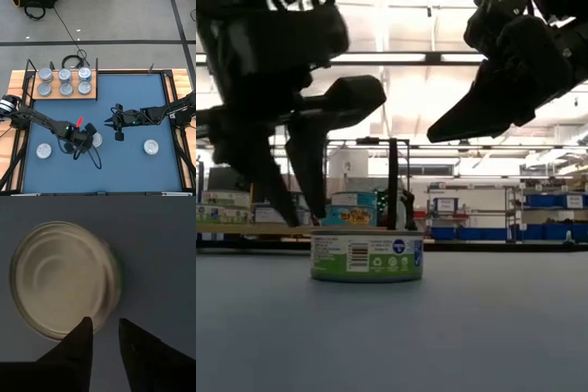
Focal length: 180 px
what in-plane offset gets the end effector aligned with the round silver tin located at column 63, row 277 in the wrist cam view
Use a full sentence.
Relative to where the gripper currently aims, the round silver tin located at column 63, row 277 lies 0.033 metres left and 0.023 metres up.
Range to the round silver tin located at column 63, row 277? Use a full sentence.
Measured from the camera, the round silver tin located at column 63, row 277 is 0.133 metres away.
